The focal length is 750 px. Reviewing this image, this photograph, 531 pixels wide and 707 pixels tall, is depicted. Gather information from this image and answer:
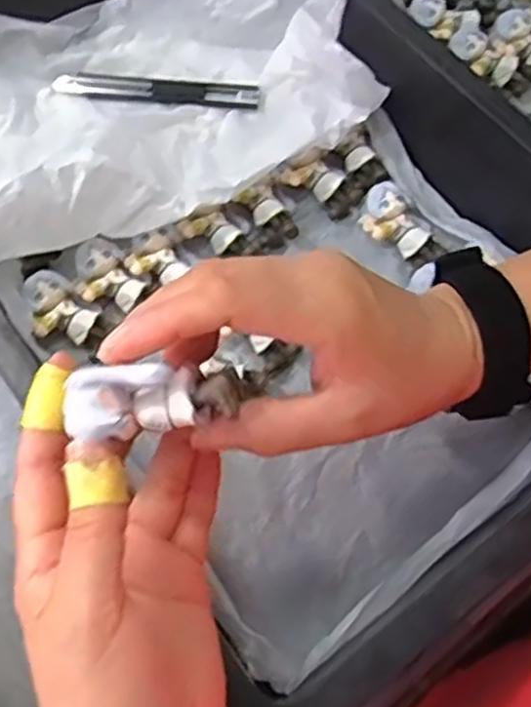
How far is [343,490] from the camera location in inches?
16.32

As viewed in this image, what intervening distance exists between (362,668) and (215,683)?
0.064m

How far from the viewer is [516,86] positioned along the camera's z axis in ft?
1.720

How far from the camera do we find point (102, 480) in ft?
0.796

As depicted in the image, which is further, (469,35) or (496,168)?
(469,35)

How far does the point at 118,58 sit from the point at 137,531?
351mm

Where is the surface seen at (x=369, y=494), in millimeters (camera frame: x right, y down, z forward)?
(57, 77, 413)

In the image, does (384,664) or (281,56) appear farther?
(281,56)

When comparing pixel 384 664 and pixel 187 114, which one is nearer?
pixel 384 664

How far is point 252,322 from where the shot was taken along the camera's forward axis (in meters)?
0.253

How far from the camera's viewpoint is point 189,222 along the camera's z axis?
45.9 cm

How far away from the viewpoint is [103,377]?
10.06 inches

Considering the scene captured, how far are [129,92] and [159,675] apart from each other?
1.242 feet

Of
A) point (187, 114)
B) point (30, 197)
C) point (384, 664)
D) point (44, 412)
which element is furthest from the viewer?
point (187, 114)

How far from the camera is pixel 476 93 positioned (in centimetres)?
42.1

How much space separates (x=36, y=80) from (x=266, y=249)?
0.626 ft

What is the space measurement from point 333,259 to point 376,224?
0.667 ft

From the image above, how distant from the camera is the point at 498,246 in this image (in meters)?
0.450

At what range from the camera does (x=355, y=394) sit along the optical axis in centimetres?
26.9

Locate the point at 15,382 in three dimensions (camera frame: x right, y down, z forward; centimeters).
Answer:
(-11.6, 1.3, 34.7)

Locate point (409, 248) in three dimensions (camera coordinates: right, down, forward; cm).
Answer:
(8.9, -6.6, 46.4)

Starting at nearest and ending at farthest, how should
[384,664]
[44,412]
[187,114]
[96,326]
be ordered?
[44,412]
[384,664]
[96,326]
[187,114]
